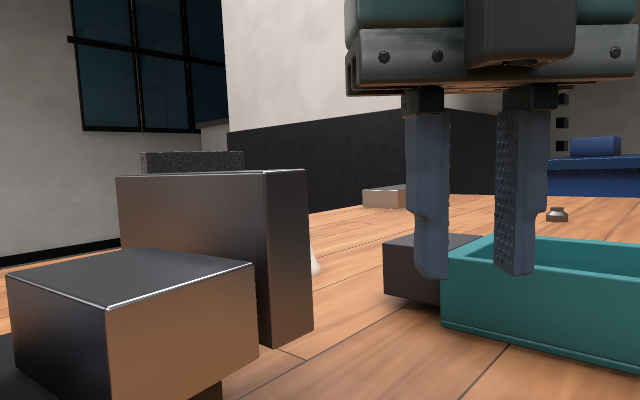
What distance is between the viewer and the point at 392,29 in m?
0.16

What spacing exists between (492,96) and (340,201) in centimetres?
142.4

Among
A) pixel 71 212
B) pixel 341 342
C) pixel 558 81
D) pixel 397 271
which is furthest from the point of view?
pixel 71 212

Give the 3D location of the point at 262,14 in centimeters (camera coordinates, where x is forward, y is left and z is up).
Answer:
(295.2, 41.3, 133.2)

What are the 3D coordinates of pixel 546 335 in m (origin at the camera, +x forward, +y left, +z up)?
(0.327, -0.180, -0.108)

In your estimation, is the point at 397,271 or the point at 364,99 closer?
the point at 397,271

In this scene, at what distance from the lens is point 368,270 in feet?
2.00

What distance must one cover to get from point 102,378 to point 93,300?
3.1 cm

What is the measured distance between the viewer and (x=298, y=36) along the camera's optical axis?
8.988 feet

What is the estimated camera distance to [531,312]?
1.091 feet

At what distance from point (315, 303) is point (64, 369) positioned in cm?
31.7

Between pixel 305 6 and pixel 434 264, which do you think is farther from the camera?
pixel 305 6

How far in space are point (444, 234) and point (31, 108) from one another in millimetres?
5911

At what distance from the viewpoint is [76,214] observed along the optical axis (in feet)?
17.18

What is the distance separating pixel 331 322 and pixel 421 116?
11.64 inches

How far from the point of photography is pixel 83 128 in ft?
16.98

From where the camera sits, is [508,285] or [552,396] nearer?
[552,396]

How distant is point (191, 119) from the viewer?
639.6 cm

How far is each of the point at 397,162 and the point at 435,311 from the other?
1.95 meters

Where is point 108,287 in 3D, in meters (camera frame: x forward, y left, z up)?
(0.184, 0.095, -0.039)

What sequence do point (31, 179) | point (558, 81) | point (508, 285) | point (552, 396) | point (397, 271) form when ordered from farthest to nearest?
1. point (31, 179)
2. point (397, 271)
3. point (508, 285)
4. point (552, 396)
5. point (558, 81)

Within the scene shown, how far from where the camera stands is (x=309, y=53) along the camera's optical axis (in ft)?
8.82

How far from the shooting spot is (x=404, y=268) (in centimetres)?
43.8
